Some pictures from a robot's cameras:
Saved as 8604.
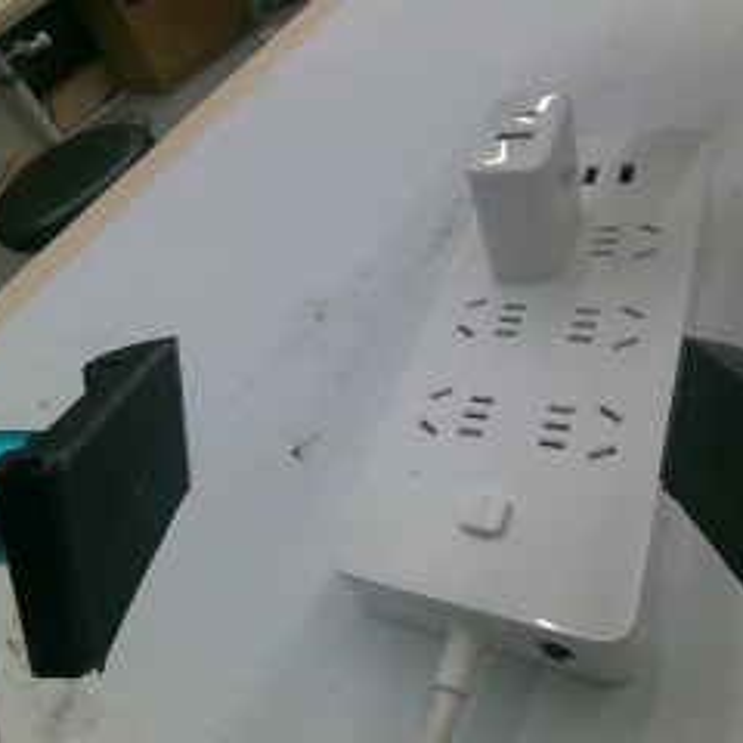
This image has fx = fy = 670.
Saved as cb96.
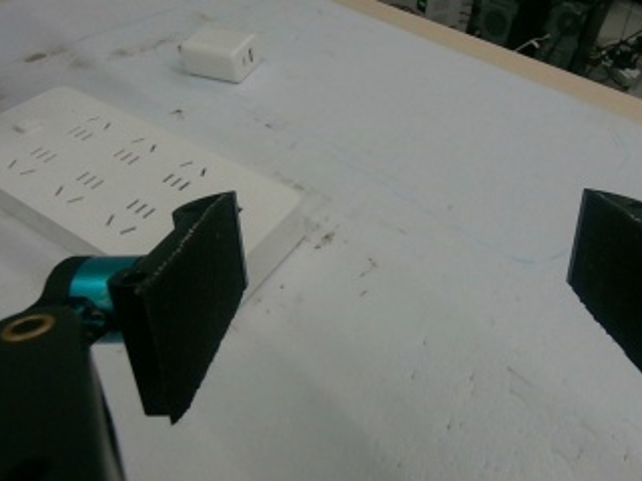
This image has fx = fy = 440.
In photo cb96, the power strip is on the left.
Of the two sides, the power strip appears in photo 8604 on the right.
